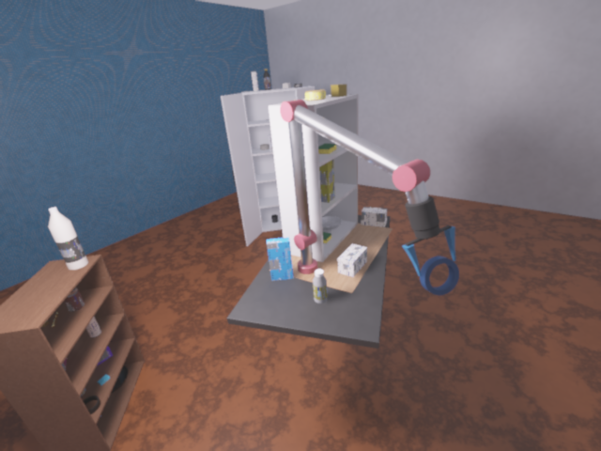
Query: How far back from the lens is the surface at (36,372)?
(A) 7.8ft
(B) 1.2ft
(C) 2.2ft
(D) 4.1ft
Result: D
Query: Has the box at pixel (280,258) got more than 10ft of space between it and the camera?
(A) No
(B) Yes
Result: A
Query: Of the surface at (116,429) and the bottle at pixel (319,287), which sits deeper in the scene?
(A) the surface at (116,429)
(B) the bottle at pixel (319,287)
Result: A
